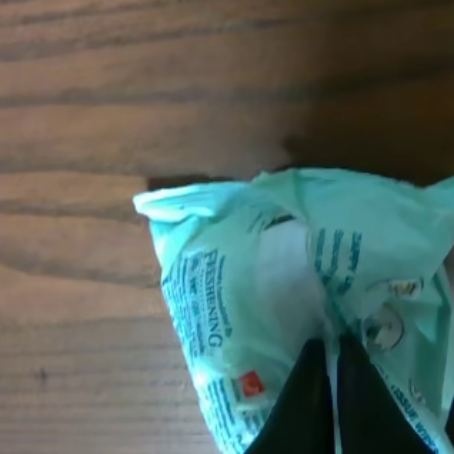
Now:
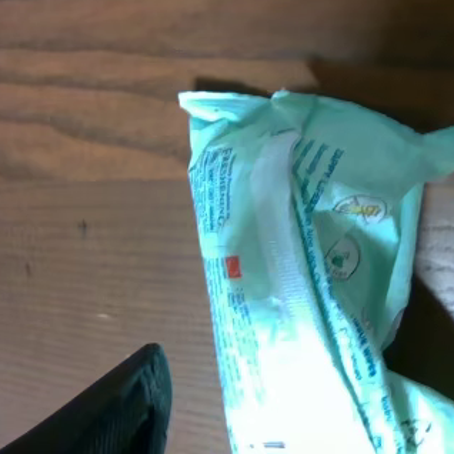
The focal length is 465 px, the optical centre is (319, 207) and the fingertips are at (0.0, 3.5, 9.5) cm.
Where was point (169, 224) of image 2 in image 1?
[156, 366]
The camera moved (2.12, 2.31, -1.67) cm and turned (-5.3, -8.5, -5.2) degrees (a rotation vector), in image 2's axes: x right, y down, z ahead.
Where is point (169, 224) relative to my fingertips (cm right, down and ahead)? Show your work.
Match in image 1: (156, 366)
Lens distortion: small
Corrected for the turn = (156, 366) rotated by (5.3, 8.5, 5.2) degrees = (222, 303)
Shift in y = 303 - 224 = 79 px
Pixels from centre = 303 - 207 = 96 px
Depth = (focal length * move down - pixels from centre * move ahead) / shift = (465 * 2.31 - 96 * (-1.67)) / 79 = (1074.15 - (-160.32)) / 79 = 1234.47 / 79 = 15.6 cm
Right of the camera = (x - centre x) * depth / focal length = (169 - 319) * 15.6 / 465 = -5.0 cm
Down from the camera = (y - centre y) * depth / focal length = (224 - 207) * 15.6 / 465 = 0.6 cm
Offset = (right, down, depth) - fingertips = (-5.0, 0.6, 15.6) - (0.0, 3.5, 9.5) = (-5.0, -2.9, 6.1) cm
Would the fingertips close on that exact spot? no
